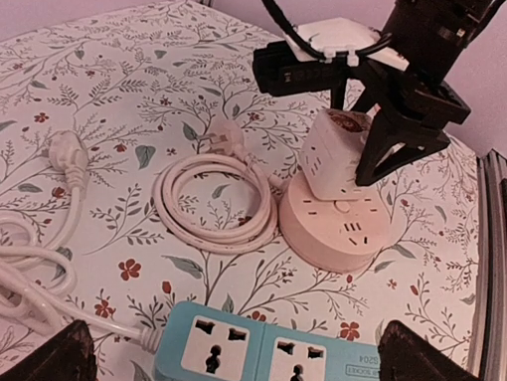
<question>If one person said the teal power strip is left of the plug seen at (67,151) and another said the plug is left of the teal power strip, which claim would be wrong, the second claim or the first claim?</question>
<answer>the first claim</answer>
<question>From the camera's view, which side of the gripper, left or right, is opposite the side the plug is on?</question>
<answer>right</answer>
